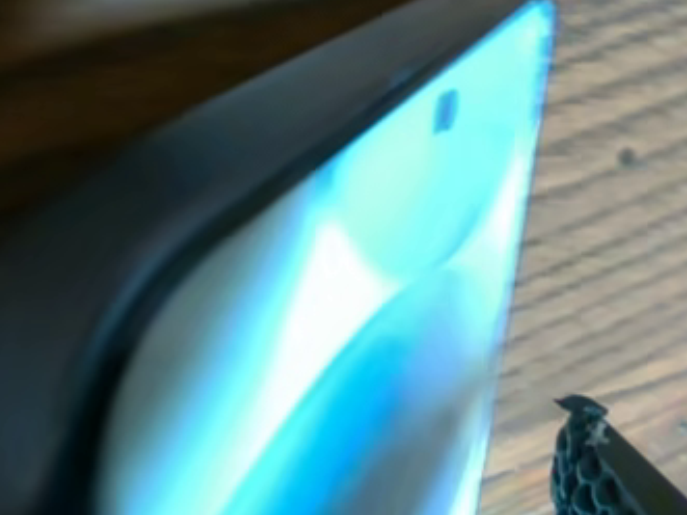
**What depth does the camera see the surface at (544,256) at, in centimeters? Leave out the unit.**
10.9

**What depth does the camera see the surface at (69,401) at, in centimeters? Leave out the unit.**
6.7

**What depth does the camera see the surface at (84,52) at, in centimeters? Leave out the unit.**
6.4

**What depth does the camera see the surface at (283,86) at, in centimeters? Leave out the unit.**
7.1

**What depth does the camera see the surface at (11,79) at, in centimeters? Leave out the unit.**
6.2

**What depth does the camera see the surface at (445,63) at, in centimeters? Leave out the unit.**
7.0

